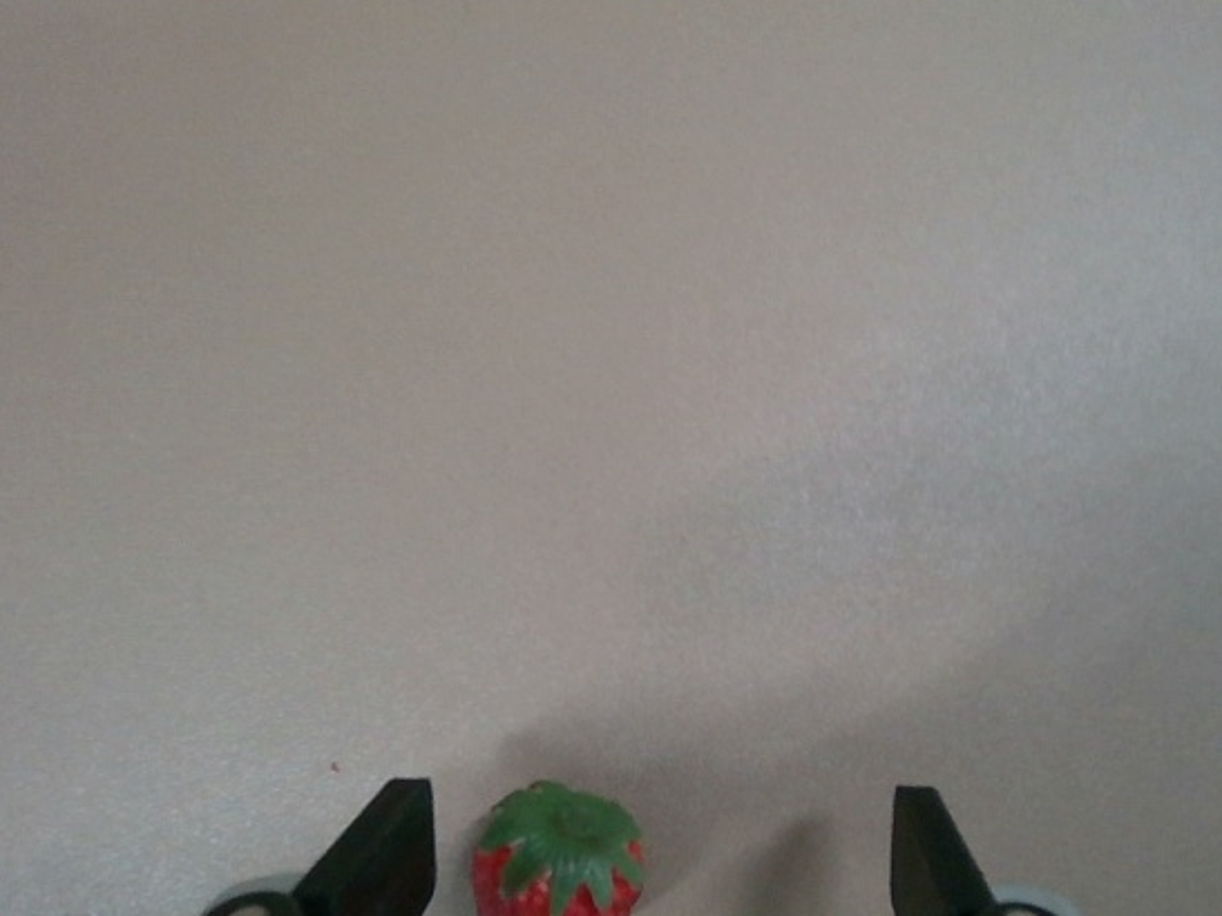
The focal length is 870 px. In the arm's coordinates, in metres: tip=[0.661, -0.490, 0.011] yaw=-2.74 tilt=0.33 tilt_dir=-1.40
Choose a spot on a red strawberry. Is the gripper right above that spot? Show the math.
Red strawberry: at (559, 850)
Going straight down, the gripper lands at: (662, 832)
Error right in the picture ≈ -0.018 m
Error up in the picture ≈ 0.000 m
Picture right, in the arm's axes = (cos(yaw), sin(yaw)) = (cos(-2.74), sin(-2.74)) = (-0.920, -0.391)
Picture up, in the arm's axes = (-sin(yaw), cos(yaw)) = (0.391, -0.920)
Move = error right × picture right + error up × picture up = -0.018 × (-0.920, -0.391) + 0.000 × (0.391, -0.920) = (0.017, 0.007) m
Target = tip + move = (0.661, -0.490) + (0.017, 0.007) = (0.678, -0.483) m
Distance to move = √(0.017² + 0.007²) = 0.018 m
Lined up (within 0.02 m)? 0.018 < 0.02, so yes
